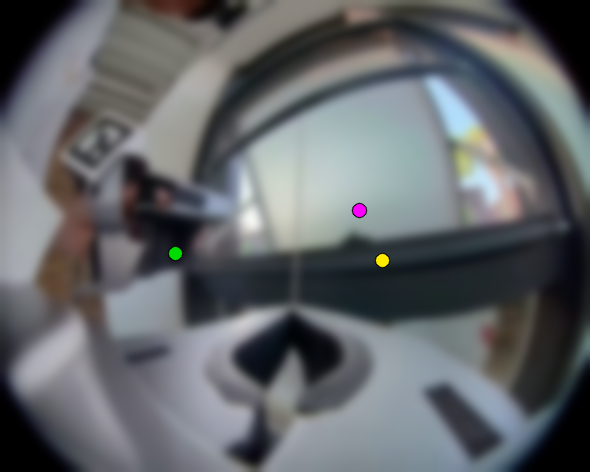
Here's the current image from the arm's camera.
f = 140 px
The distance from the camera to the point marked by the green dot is 13.2 cm.
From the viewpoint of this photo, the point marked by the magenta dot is 47.4 cm away.
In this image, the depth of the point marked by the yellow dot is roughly 13.9 cm.
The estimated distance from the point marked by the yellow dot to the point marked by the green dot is 23.4 cm.
